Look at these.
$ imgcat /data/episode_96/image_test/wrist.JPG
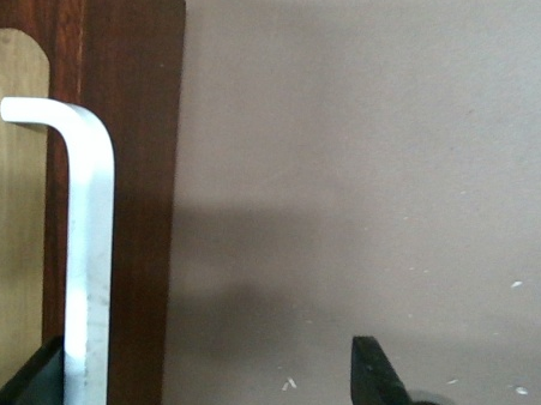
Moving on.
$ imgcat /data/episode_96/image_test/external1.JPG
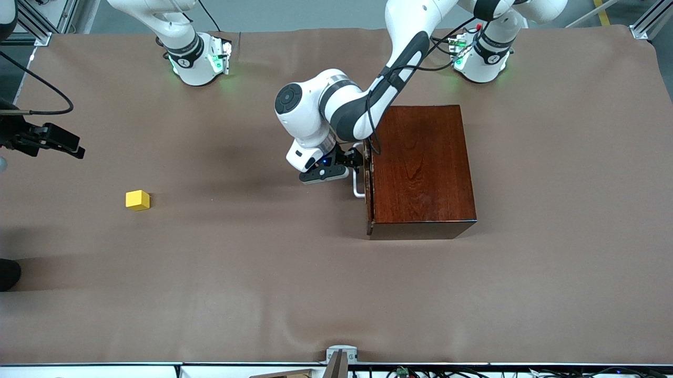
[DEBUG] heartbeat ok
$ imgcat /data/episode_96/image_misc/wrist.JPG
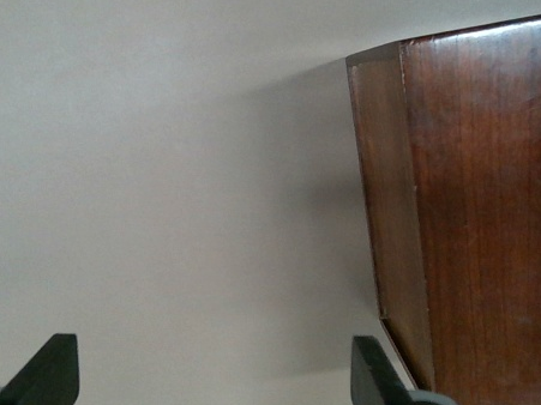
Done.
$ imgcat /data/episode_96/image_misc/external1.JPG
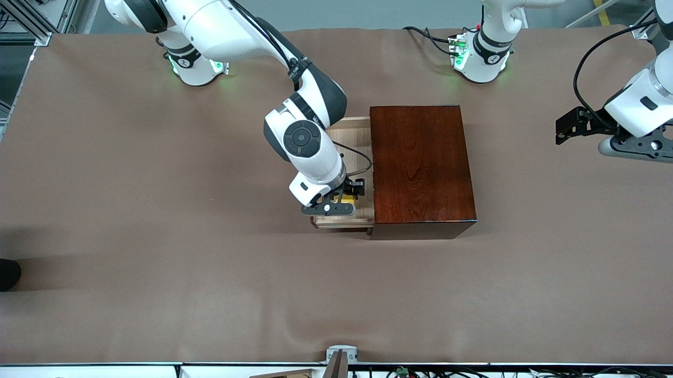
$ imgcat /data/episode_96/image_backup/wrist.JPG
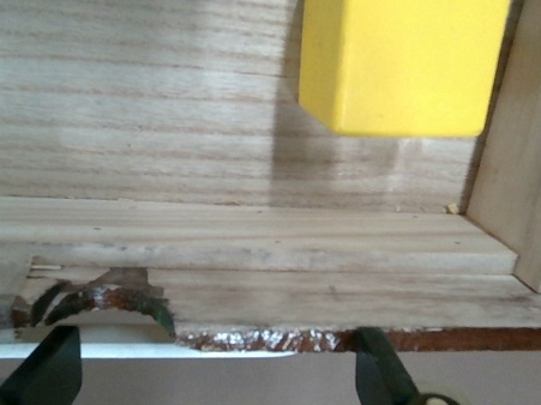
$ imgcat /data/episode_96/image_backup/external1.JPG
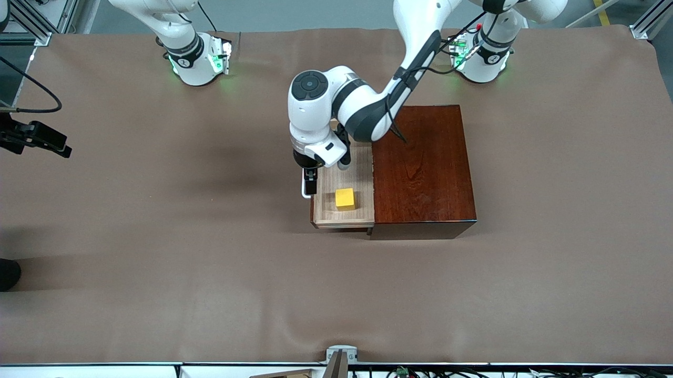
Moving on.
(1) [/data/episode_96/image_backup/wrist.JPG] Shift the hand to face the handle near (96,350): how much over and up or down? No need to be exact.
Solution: Left 0.04 m / up 0.01 m.
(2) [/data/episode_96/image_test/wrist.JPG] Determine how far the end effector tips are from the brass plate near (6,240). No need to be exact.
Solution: 0.08 m.
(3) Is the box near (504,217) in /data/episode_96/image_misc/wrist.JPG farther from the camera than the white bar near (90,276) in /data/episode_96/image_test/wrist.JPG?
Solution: Yes.
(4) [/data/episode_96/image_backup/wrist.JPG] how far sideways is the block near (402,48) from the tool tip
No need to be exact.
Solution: Right 0.06 m.
